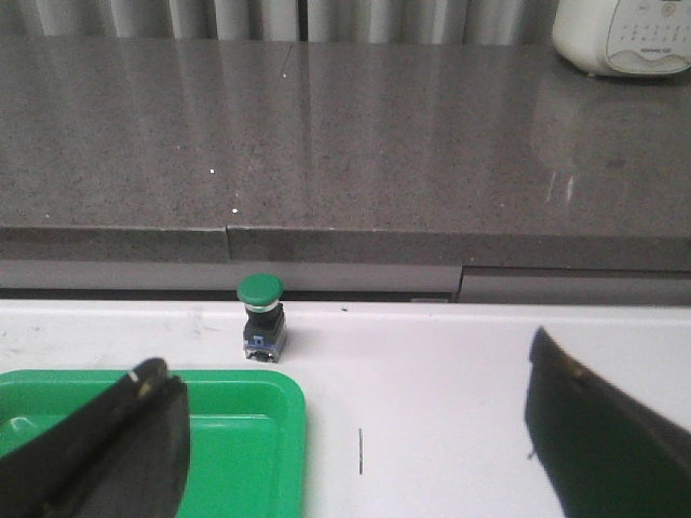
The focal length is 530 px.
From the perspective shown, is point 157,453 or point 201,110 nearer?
point 157,453

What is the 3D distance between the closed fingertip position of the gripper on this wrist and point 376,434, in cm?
32.9

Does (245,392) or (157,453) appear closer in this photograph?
(157,453)

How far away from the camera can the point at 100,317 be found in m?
0.524

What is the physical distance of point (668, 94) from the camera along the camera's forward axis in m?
0.791

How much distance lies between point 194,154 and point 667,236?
488mm

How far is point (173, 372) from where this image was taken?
1.417 ft

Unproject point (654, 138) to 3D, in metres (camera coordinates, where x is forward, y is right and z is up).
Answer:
(0.661, 0.385, 0.133)

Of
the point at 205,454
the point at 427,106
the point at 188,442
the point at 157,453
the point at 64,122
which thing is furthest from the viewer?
the point at 427,106

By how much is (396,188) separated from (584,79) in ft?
1.563

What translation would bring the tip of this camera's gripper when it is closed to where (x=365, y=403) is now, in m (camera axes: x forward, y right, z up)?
(0.330, 0.017, -0.099)

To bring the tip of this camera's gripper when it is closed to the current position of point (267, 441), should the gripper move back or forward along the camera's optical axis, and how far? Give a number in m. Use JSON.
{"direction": "forward", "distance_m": 0.299}

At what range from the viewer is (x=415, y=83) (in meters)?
0.815

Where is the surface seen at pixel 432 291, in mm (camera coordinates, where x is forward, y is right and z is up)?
(552, 94, -47)

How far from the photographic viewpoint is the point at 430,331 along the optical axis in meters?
0.513

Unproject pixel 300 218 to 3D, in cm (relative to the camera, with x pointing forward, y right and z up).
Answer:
(50.2, -3.9, 2.6)

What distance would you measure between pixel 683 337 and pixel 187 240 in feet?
1.571

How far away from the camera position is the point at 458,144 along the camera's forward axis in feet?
2.101

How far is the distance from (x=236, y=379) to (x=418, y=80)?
0.580 m

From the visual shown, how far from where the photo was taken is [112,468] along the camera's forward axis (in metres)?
0.087

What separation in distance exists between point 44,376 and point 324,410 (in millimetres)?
224

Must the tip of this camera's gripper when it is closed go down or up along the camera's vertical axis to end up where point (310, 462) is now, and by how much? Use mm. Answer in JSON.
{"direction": "down", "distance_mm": 131}

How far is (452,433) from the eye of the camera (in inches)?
16.70

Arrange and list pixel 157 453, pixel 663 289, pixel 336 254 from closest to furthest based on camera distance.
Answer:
pixel 157 453
pixel 336 254
pixel 663 289

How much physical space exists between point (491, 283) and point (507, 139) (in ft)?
0.689

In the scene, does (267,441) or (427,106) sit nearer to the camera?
(267,441)

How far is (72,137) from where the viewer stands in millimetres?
636
